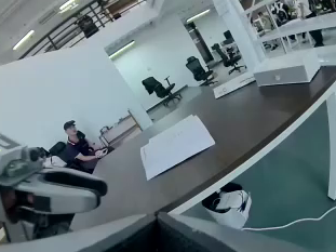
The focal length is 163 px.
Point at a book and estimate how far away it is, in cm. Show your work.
Location: (177, 146)
Edge pixels: (142, 163), (206, 127)
Size in the image = sqrt((206 - 142)**2 + (163 - 127)**2) = 73 px
Real size ~ 26.3 cm
Distance = focal length * real size / size in the image = 163 * 26.3 / 73 = 58.7 cm
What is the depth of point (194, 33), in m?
5.243
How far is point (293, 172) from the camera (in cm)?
99.7
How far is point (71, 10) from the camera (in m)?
4.659
